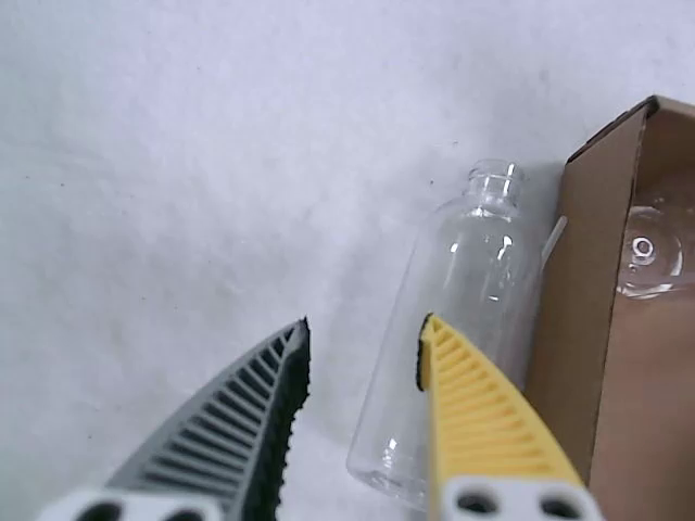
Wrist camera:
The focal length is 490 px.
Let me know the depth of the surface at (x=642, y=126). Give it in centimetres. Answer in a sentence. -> The estimated depth of the surface at (x=642, y=126) from the camera is 15.3 cm.
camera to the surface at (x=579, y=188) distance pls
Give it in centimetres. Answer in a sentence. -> The surface at (x=579, y=188) appears at a camera distance of 18.4 cm.
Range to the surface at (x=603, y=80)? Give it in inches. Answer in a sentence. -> The surface at (x=603, y=80) appears at a camera distance of 8.5 in.
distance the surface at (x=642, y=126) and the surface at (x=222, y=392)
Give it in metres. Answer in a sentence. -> The real-world distance between the surface at (x=642, y=126) and the surface at (x=222, y=392) is approximately 0.146 m.
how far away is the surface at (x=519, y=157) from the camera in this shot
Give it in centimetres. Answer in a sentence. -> The depth of the surface at (x=519, y=157) is 20.2 cm.
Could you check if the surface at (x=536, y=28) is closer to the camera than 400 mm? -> Yes.
